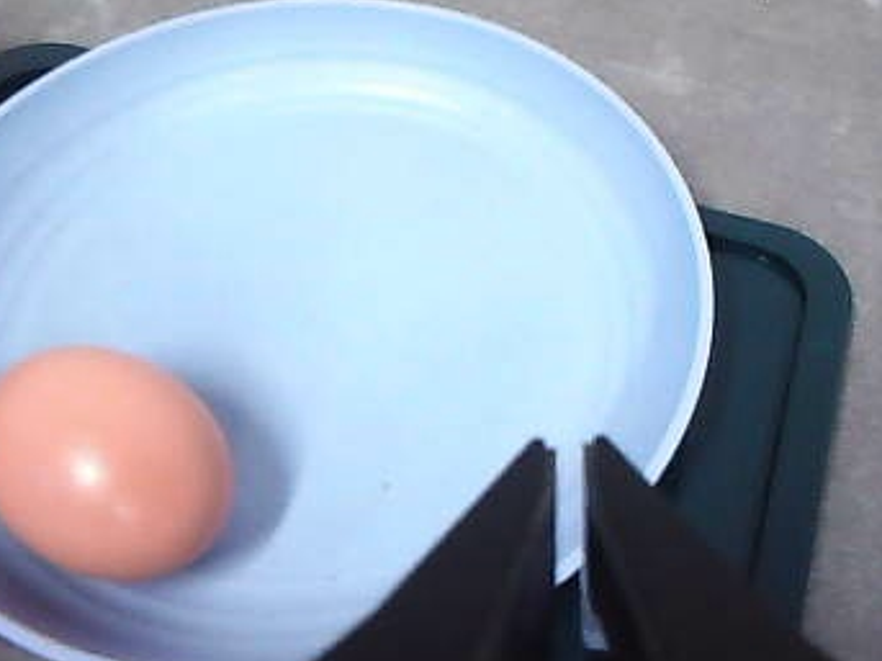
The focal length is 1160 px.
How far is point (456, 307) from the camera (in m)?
0.304
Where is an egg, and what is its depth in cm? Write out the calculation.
Position in the image: (106, 466)
Opposite edges: (104, 348), (104, 577)
Size in the image = 577 − 348 = 229 px
Actual size ≈ 4.7 cm
Distance = focal length × actual size / size in the image = 1160 × 4.7 / 229 = 23.8 cm
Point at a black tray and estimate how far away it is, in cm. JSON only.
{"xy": [744, 474], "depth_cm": 28.0}
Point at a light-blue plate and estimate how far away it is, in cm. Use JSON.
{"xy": [415, 250], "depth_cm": 31.4}
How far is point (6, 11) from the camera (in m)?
0.383
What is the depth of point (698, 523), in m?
0.271
